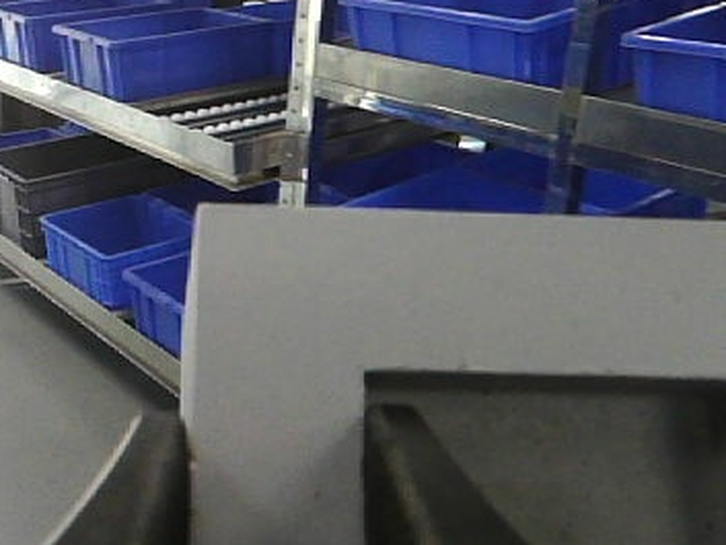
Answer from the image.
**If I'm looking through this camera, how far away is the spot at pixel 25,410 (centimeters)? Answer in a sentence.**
The z-distance from the camera to the spot at pixel 25,410 is 197 cm.

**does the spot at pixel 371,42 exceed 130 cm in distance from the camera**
yes

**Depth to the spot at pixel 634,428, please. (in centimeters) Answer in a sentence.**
As far as I can tell, the spot at pixel 634,428 is 12 cm from the camera.

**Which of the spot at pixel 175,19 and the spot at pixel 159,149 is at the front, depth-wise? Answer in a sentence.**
Of the two, the spot at pixel 175,19 and the spot at pixel 159,149, the one nearest the camera is the spot at pixel 159,149.

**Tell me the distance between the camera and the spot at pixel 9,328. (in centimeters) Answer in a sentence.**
From where the picture was taken, the spot at pixel 9,328 is about 231 cm away.

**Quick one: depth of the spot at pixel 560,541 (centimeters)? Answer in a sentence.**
The spot at pixel 560,541 sits 13 cm from the camera.

